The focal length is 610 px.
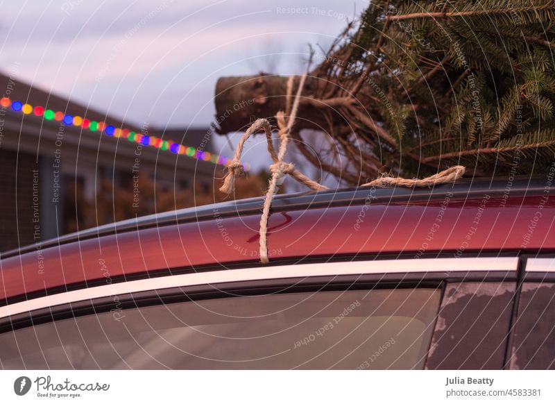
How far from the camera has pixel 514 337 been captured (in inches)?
43.0

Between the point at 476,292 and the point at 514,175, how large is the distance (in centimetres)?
54

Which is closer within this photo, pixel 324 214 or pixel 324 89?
pixel 324 214

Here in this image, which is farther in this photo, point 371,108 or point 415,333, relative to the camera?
point 371,108

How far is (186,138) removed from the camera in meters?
19.1

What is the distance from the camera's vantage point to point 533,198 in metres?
1.26

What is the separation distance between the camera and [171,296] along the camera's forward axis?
49.3 inches

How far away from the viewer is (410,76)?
1.84 meters

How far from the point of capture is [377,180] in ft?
5.00

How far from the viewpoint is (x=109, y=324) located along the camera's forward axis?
4.25 feet

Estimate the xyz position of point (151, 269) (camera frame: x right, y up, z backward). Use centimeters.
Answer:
(-27, -14, -128)

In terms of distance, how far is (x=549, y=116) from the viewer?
169cm

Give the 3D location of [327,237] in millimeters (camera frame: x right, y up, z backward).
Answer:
(101, -73, -1234)

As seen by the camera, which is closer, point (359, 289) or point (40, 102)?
point (359, 289)

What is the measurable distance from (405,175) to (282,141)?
53 cm

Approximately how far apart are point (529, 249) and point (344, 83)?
55.0 inches

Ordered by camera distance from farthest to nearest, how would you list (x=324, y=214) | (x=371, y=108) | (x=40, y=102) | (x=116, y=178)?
1. (x=116, y=178)
2. (x=40, y=102)
3. (x=371, y=108)
4. (x=324, y=214)

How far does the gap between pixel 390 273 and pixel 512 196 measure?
1.14 feet

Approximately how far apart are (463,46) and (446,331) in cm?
104

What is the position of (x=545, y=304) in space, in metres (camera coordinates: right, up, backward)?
(0.48, -0.18, -1.09)

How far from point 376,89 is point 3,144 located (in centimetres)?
882

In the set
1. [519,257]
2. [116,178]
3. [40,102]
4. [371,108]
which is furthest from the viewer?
[116,178]

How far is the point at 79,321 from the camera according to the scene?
1297 millimetres
